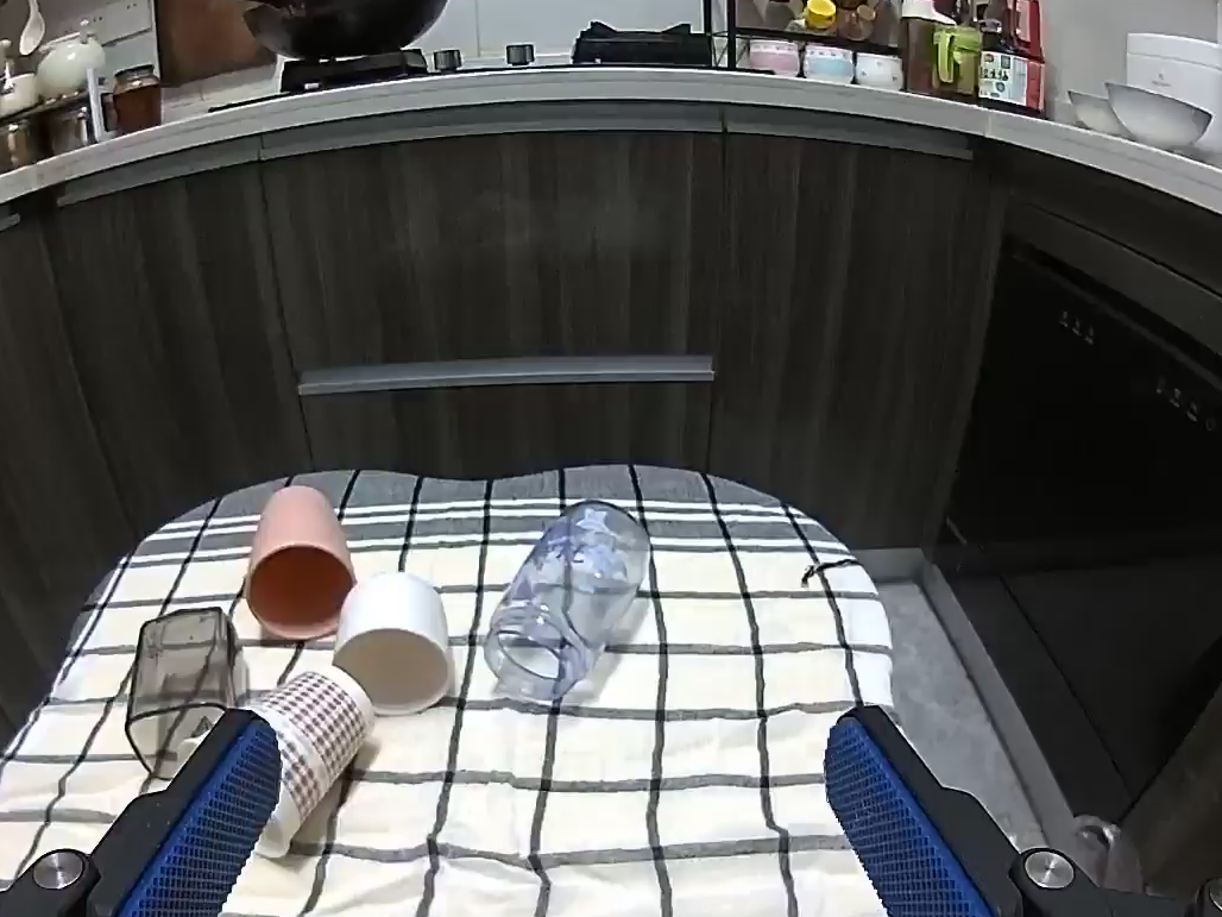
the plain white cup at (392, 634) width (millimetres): 64
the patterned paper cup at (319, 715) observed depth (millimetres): 352
